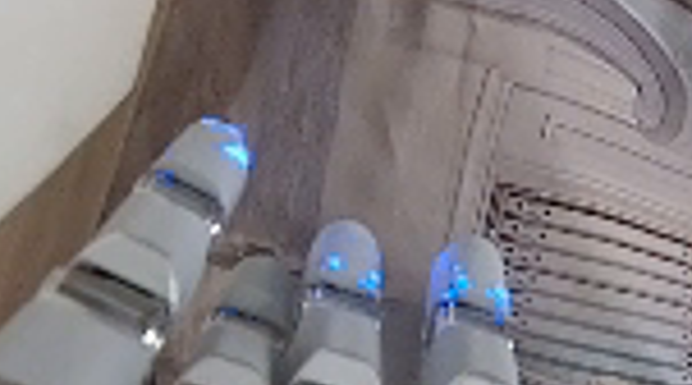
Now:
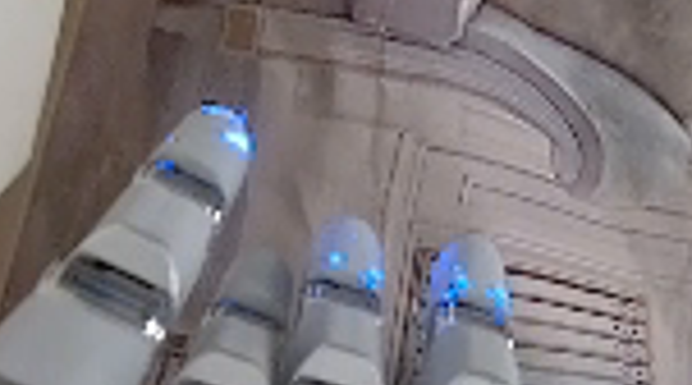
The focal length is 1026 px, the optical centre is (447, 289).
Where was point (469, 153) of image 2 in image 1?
[554, 93]
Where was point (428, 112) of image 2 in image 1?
[516, 49]
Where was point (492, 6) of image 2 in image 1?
out of view
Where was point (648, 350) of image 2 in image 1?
out of view
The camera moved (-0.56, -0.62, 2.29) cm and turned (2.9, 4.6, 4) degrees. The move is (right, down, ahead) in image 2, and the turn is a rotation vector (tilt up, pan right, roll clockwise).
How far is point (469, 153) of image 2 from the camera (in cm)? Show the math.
Match in image 1: (554, 93)
Lens distortion: small, but non-square pixels can throw off triangulation
Depth by eye ≈ 60.6 cm
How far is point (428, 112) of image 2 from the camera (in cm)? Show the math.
Match in image 1: (516, 49)
Lens distortion: small, but non-square pixels can throw off triangulation
Depth by eye ≈ 59.7 cm
